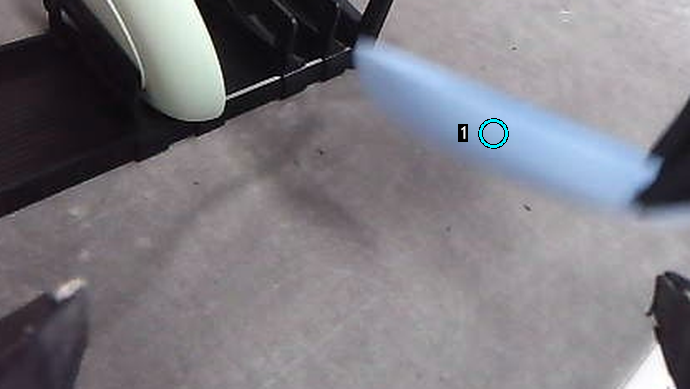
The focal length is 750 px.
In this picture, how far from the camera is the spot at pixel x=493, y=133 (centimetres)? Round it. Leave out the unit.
36
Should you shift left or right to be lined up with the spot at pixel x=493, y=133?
right
